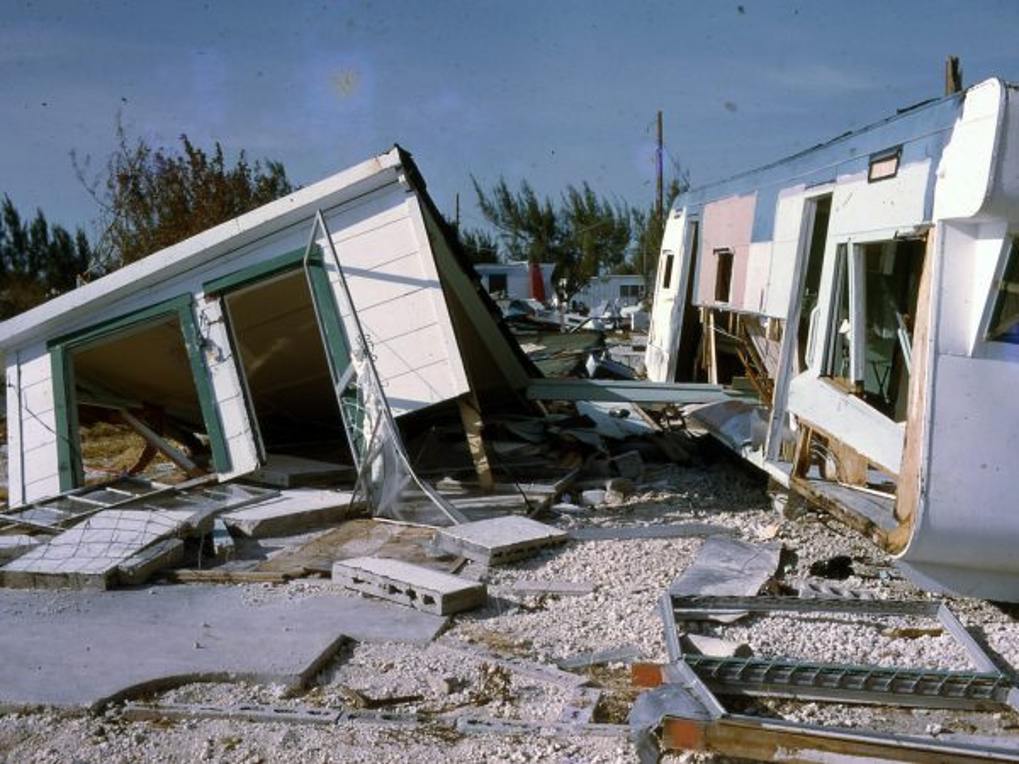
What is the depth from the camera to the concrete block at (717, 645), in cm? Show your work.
Opposite edges: (682, 642), (753, 653)
Physical size across the line of sight ≈ 33.6 cm
Size in pixels = √((753 - 682)² + (653 - 642)²) = 72 px
Focal length ≈ 1010 px
Distance from the camera = focal length × physical size / size in pixels = 1010 × 33.6 / 72 = 471.3 cm
